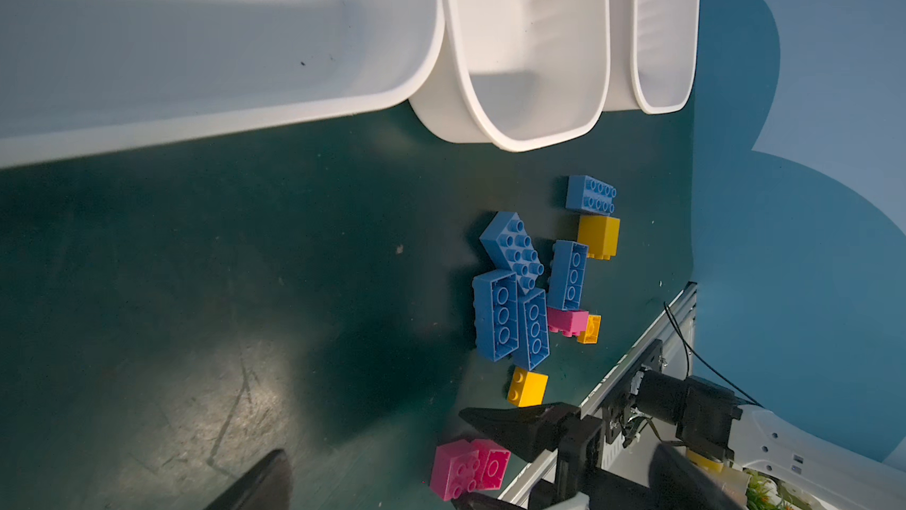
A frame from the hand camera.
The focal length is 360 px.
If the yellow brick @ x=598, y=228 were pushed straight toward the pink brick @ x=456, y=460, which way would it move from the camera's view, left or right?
Left
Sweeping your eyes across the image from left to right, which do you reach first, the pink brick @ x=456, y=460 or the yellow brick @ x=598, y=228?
The pink brick
